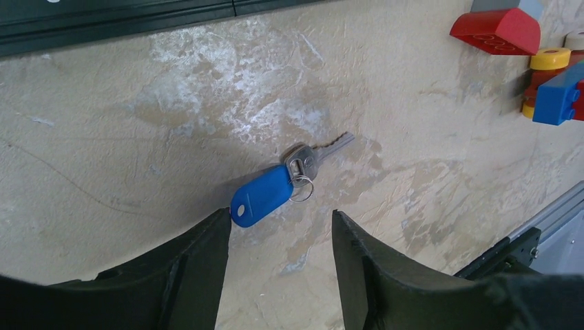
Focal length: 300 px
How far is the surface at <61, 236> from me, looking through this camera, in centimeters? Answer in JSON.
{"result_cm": 12.6}
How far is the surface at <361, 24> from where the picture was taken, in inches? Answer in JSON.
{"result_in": 6.6}
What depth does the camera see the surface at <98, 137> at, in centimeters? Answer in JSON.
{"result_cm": 12.1}
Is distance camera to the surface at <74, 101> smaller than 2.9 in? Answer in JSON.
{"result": false}
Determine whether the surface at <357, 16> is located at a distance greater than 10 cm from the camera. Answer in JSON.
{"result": true}
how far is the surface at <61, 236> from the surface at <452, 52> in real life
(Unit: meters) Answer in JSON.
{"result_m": 0.261}
